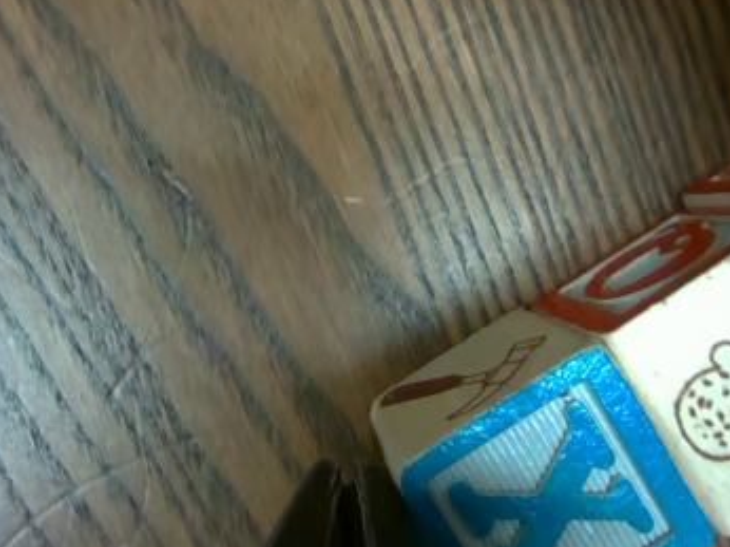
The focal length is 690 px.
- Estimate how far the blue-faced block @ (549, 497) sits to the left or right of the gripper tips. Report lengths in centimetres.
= 2.5 right
